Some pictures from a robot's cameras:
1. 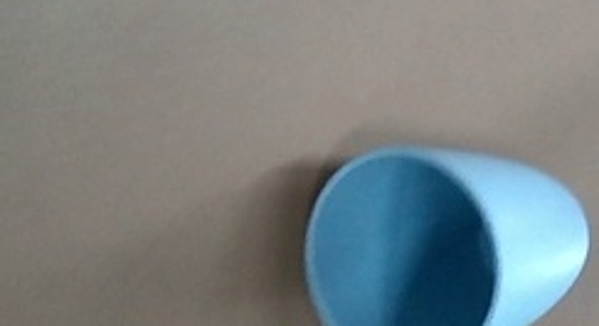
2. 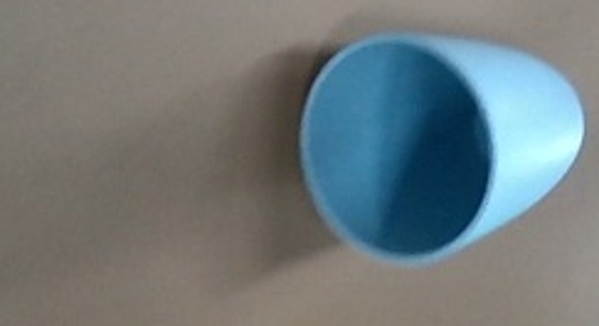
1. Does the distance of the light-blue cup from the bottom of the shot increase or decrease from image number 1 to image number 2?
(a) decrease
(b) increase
b
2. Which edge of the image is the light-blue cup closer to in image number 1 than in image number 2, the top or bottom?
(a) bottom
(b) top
a
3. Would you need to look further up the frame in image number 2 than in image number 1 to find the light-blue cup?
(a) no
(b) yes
b
